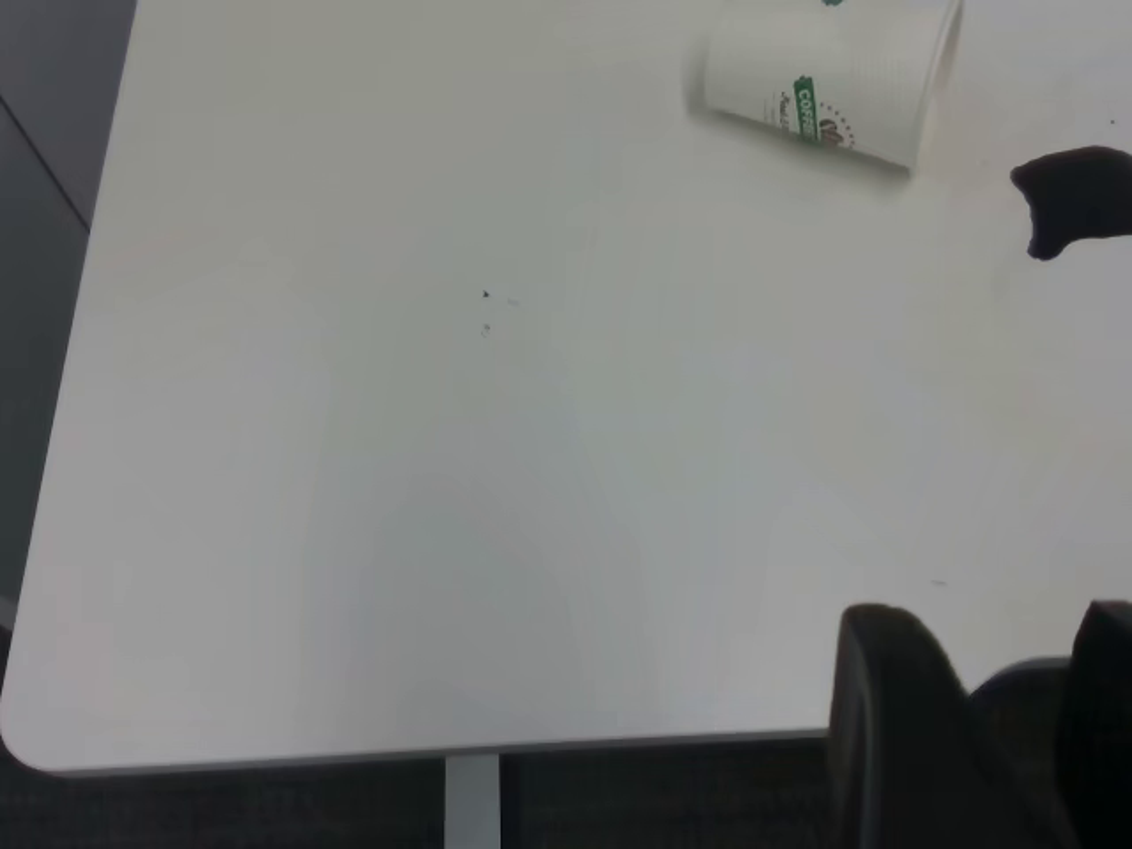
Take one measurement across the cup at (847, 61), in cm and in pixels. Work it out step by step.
True size ≈ 12.2 cm
Edges: (715, 27), (934, 84)
Size in pixels = √((934 - 715)² + (84 - 27)²) = 226 px
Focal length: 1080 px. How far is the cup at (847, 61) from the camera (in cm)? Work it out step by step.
Distance = focal length × true size / size in pixels = 1080 × 12.2 / 226 = 58.3 cm
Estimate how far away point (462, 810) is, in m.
1.152
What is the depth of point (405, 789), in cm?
125.0
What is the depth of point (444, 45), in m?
0.647
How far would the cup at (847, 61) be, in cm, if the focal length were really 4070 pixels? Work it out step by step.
Distance = focal length × true size / size in pixels = 4070 × 12.2 / 226 = 219.7 cm
